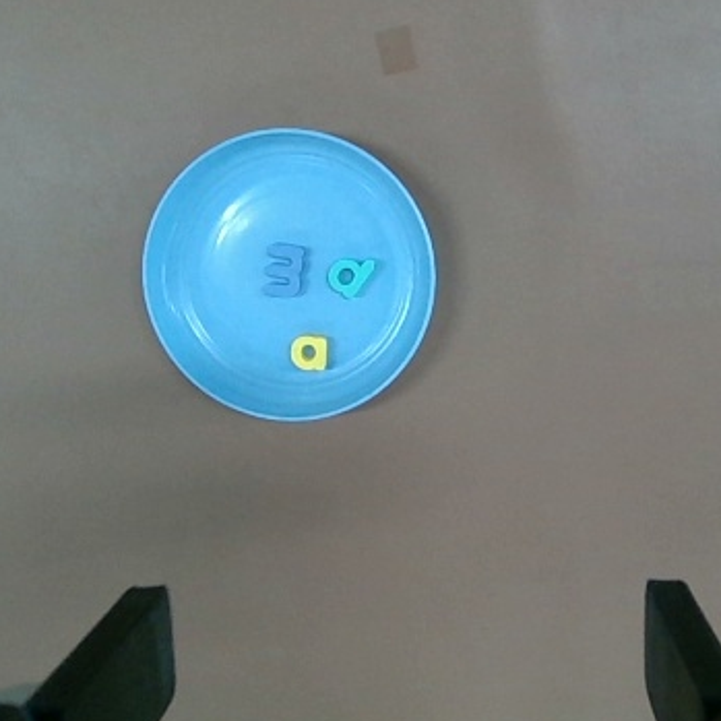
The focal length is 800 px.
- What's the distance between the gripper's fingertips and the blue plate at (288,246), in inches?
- 16.4 in
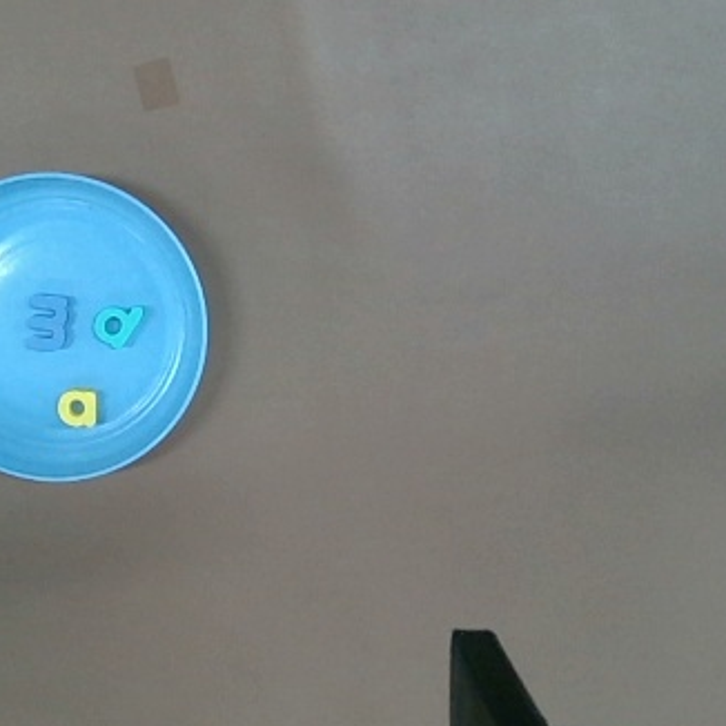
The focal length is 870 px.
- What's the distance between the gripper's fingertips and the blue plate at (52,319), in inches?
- 16.7 in
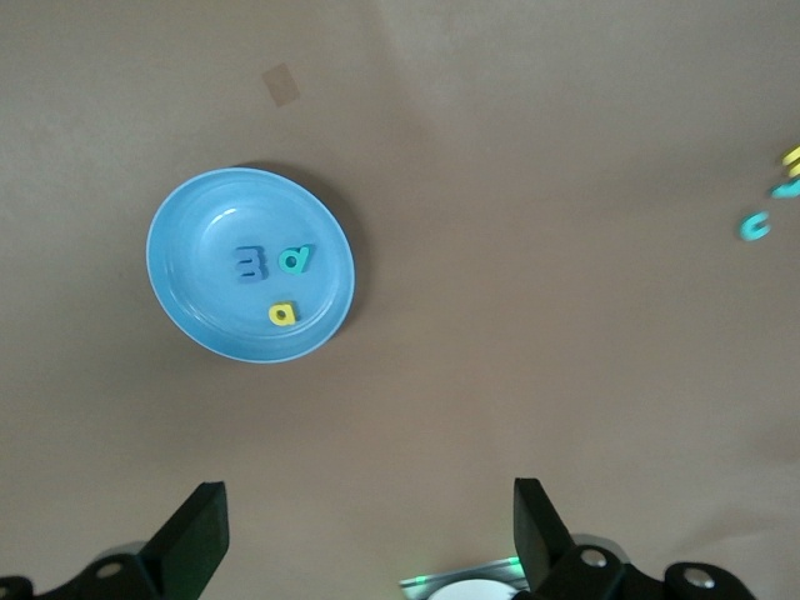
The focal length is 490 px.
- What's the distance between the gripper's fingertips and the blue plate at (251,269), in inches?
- 14.1 in
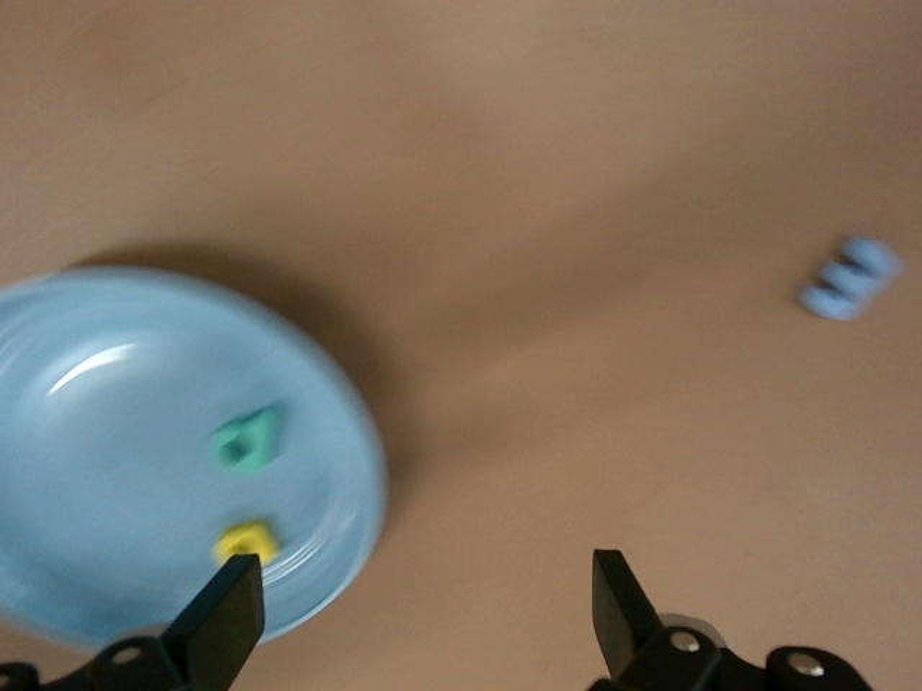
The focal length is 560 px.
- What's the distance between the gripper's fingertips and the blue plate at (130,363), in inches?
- 6.4 in
